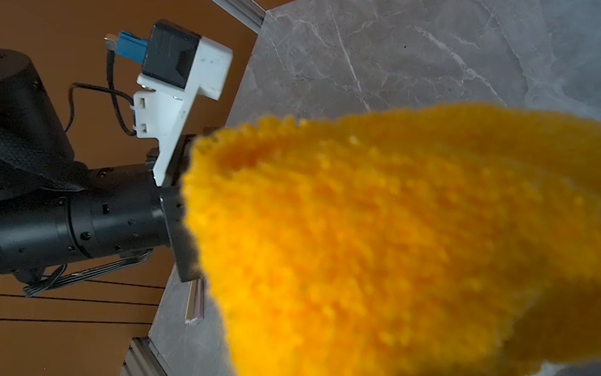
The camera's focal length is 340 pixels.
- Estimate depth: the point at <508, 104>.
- 313 mm.
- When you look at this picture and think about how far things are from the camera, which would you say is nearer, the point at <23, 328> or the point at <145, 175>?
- The point at <145, 175>.
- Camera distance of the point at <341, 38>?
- 558 mm.
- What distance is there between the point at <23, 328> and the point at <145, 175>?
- 632 mm.
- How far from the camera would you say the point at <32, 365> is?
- 722 mm.
